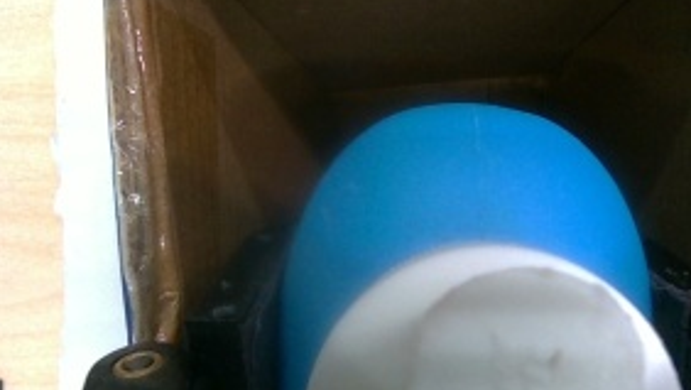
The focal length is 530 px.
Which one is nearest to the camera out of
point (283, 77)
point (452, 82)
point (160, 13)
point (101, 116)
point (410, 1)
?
point (160, 13)

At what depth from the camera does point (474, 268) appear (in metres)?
0.06

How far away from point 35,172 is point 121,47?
0.23m

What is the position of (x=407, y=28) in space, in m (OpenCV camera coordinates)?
(0.017, -0.045, 0.145)

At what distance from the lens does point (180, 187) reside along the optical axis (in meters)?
0.08

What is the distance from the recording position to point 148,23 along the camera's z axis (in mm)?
81

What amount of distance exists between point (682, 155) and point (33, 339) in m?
0.30

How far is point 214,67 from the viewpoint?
0.11 metres

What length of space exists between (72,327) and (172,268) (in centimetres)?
23.6

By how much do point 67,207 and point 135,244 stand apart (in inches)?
8.35

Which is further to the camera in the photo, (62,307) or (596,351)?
(62,307)

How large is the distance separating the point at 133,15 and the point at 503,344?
0.217 ft

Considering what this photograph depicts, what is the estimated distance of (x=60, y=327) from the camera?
27.9 centimetres

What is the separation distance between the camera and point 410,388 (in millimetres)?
55

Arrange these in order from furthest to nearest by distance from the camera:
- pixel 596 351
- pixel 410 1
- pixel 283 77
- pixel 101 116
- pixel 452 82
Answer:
1. pixel 101 116
2. pixel 452 82
3. pixel 283 77
4. pixel 410 1
5. pixel 596 351

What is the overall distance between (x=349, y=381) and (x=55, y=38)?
27.7 cm

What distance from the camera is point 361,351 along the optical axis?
0.189 ft

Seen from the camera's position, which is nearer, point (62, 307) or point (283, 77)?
point (283, 77)

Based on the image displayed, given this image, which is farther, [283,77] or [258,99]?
[283,77]

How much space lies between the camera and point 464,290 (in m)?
0.06

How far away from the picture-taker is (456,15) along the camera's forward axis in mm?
131

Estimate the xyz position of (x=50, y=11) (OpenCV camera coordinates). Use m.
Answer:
(-0.142, -0.089, 0.276)

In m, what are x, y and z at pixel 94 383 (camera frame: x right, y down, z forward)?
(-0.030, 0.023, 0.065)
